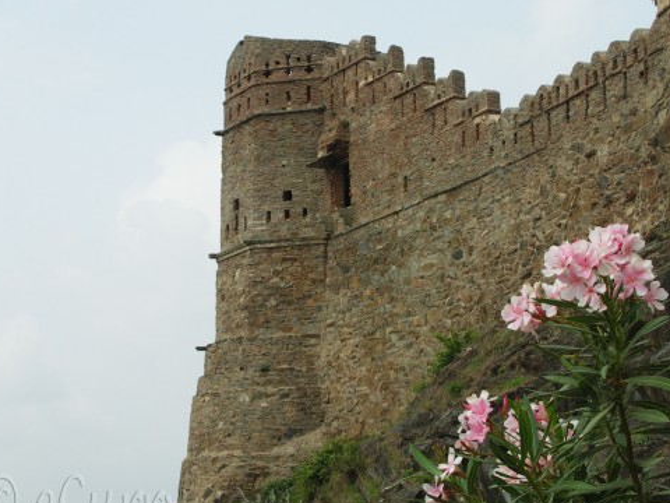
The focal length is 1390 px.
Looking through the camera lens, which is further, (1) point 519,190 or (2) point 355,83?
(2) point 355,83

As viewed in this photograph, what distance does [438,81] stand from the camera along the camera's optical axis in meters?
25.1

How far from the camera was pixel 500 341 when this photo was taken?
68.3ft

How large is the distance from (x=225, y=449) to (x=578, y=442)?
19.0m

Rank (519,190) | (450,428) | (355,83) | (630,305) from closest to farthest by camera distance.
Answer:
(630,305), (450,428), (519,190), (355,83)

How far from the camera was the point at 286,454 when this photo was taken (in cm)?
2539

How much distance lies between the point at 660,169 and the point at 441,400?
4.74m

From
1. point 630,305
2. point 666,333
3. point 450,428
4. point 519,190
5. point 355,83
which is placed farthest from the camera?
point 355,83

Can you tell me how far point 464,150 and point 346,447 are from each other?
554 centimetres

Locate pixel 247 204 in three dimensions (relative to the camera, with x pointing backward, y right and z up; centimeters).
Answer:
(-2748, -172, 92)

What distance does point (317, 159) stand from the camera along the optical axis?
2727cm

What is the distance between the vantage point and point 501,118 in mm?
23542

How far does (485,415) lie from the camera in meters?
7.51

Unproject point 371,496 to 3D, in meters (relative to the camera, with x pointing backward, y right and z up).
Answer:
(-20.95, 0.55, -3.67)

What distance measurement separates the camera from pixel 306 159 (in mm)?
27506

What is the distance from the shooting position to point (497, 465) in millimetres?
7966

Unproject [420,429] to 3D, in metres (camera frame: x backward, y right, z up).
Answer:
(-20.45, 1.26, -2.61)

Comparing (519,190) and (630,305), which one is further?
(519,190)

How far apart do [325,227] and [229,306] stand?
2.44 m

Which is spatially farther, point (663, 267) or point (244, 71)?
point (244, 71)

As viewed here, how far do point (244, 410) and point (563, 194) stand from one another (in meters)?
7.74

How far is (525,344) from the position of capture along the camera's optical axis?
19275 millimetres

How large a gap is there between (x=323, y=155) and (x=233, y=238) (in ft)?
8.12
